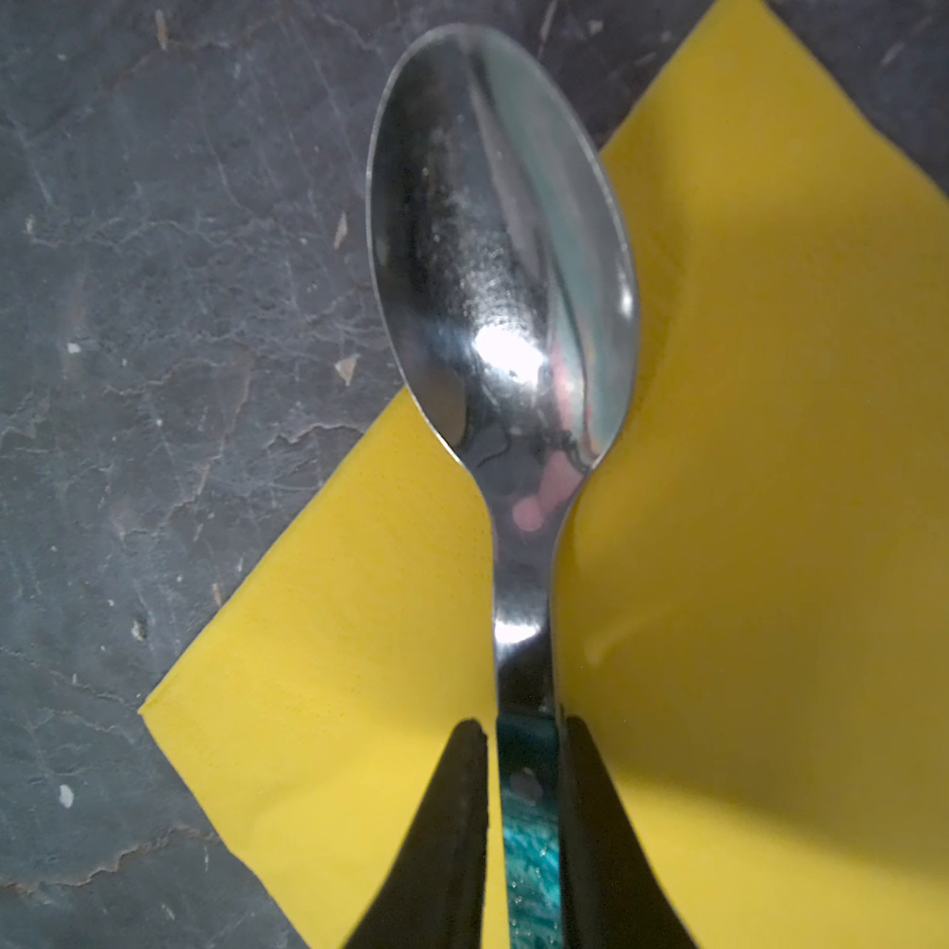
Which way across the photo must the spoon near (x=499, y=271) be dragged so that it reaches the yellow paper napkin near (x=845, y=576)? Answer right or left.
right

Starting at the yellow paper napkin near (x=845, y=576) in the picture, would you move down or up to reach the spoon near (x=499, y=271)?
up

